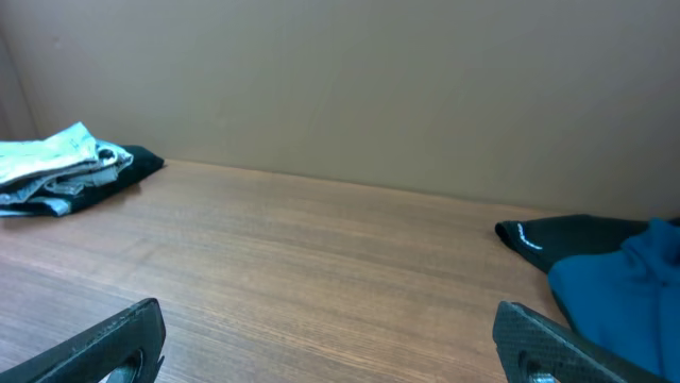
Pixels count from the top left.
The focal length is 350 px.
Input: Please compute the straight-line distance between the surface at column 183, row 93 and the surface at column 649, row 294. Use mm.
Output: 783 mm
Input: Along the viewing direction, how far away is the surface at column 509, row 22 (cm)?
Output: 47.8 cm
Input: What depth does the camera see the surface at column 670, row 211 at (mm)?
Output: 514 mm
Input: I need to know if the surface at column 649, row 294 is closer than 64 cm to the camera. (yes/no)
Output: Yes
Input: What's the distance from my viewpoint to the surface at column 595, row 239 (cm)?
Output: 45.7 cm
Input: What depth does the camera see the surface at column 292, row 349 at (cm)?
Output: 31.2 cm
